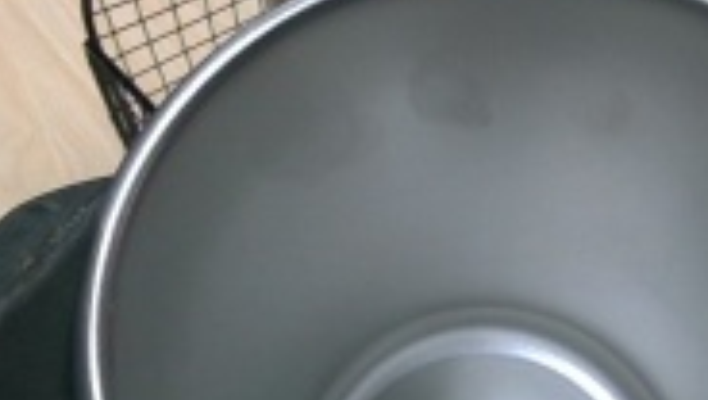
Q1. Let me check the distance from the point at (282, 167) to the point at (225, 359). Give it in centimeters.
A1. 2.2

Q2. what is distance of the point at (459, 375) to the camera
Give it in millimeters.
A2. 116

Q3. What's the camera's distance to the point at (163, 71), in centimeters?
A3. 44.8

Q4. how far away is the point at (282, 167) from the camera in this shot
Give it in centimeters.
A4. 9.7

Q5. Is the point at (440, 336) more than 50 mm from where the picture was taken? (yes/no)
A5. Yes.

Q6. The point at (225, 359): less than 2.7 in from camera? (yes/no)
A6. No.

